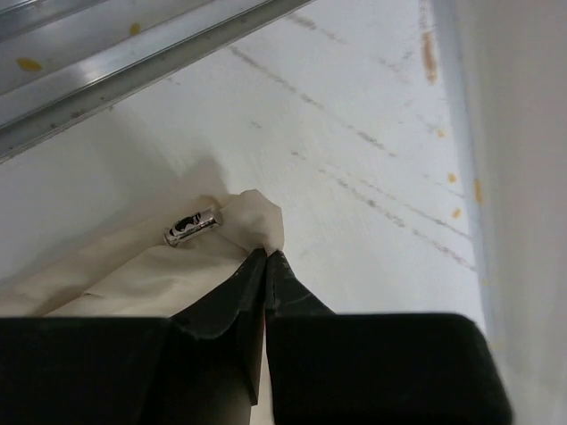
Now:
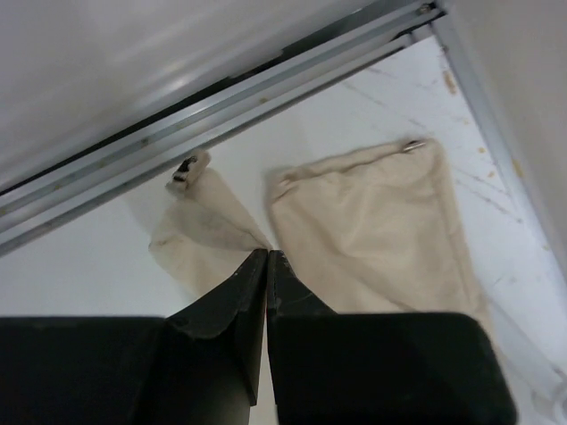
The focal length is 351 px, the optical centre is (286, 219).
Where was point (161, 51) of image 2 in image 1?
out of view
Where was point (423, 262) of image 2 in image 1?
hidden
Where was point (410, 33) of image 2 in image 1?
out of view
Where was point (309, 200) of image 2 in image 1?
hidden
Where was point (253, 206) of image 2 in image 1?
hidden
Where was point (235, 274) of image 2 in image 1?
on the gripper
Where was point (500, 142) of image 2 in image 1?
[468, 155]
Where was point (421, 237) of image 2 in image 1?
hidden
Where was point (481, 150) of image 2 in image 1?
[452, 178]
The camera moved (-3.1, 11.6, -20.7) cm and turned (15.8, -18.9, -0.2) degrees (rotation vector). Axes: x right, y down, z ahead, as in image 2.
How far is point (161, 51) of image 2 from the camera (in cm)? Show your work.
In image 1: out of view, so can't triangulate
Estimated depth ≈ 33.4 cm
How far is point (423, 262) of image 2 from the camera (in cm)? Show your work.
In image 1: hidden, so can't triangulate
Estimated depth ≈ 39.6 cm
